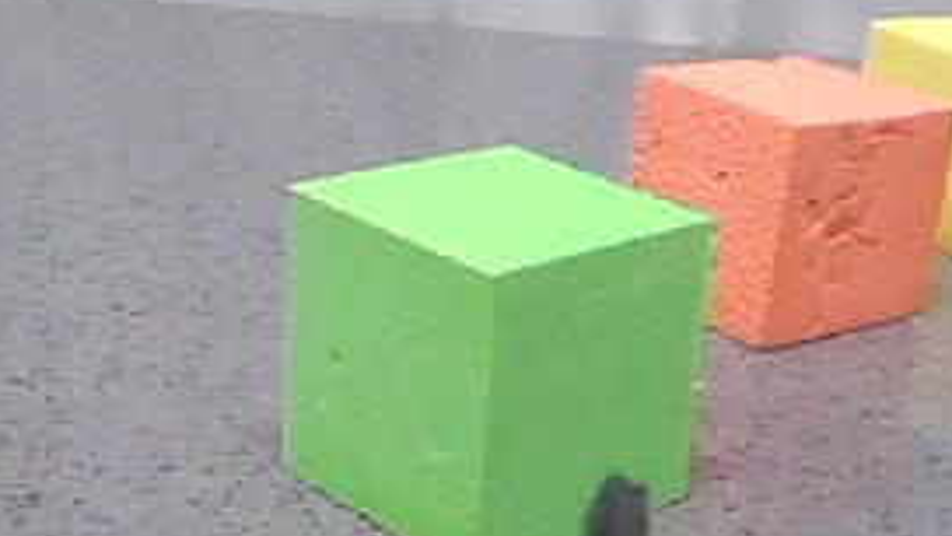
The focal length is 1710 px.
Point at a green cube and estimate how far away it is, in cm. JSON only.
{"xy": [495, 303], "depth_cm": 29.9}
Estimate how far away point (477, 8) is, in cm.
77.5
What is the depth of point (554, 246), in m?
0.31
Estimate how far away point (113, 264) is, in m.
0.46
